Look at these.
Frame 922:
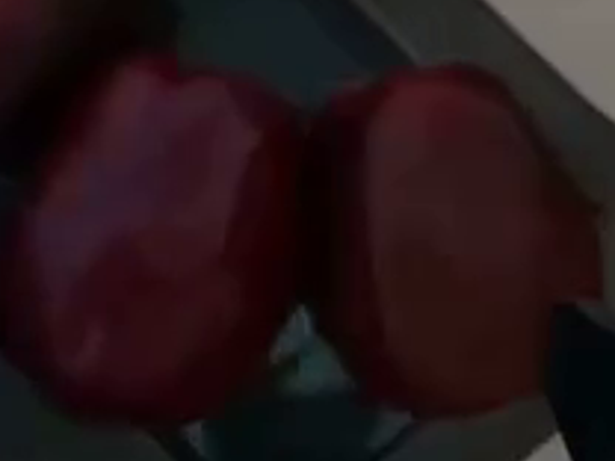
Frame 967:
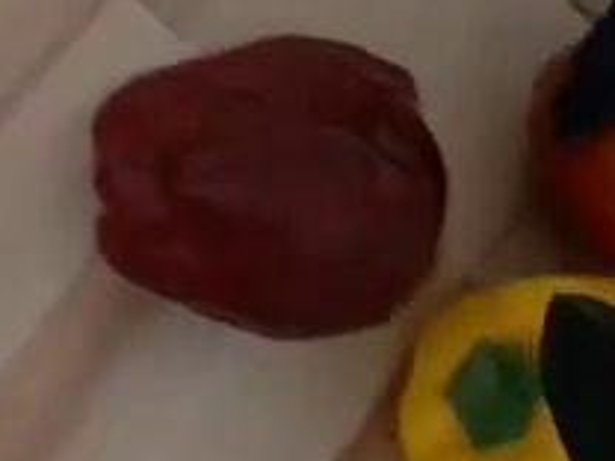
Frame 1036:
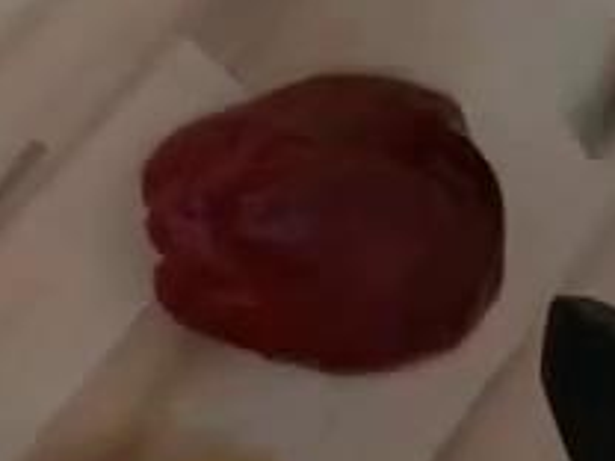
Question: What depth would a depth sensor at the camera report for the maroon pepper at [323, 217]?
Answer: Depth: 213mm.

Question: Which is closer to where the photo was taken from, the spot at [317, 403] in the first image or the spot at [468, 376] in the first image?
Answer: That would be the spot at [468, 376] in the first image.

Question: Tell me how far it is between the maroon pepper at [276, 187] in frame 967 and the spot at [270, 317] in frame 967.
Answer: I'd say 32mm.

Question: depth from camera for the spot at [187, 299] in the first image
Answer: I'd estimate 188mm.

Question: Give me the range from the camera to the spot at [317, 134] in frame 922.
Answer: I'd say 214mm.

